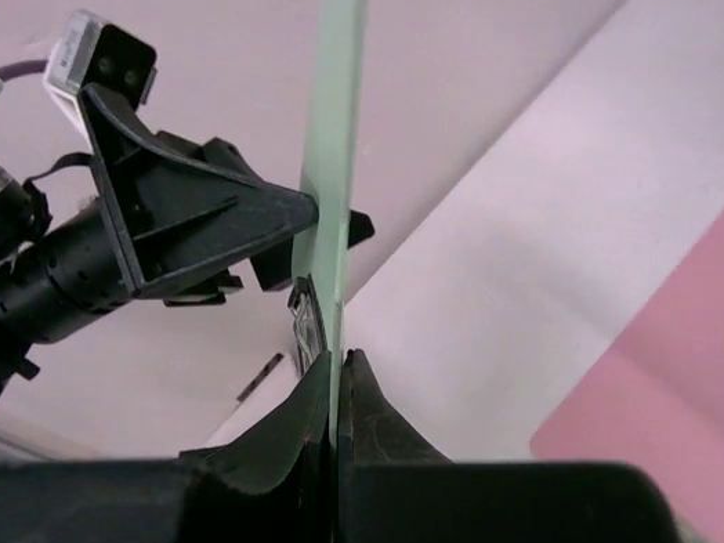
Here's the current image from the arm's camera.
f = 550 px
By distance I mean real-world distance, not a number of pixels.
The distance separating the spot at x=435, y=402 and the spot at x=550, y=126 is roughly 345 millimetres.
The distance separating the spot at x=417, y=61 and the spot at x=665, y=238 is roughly 362 millimetres.
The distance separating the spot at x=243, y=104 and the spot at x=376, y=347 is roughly 314 millimetres.
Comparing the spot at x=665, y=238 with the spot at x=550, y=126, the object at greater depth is the spot at x=550, y=126.
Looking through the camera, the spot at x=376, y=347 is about 623 millimetres away.
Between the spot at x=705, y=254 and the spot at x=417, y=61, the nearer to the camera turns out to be the spot at x=705, y=254.
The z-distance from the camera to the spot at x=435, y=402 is 499 millimetres.
